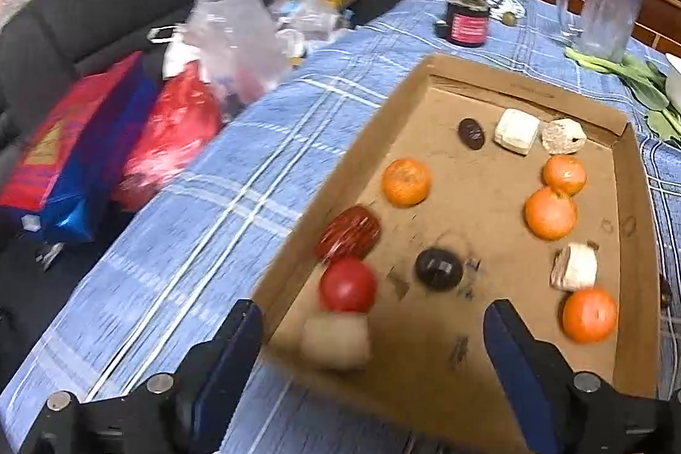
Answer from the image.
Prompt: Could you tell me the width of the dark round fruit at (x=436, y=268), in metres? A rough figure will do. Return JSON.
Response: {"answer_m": 0.03}

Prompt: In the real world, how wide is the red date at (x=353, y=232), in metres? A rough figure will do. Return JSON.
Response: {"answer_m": 0.04}

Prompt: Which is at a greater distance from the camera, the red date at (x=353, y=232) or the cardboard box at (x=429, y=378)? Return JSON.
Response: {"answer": "red date"}

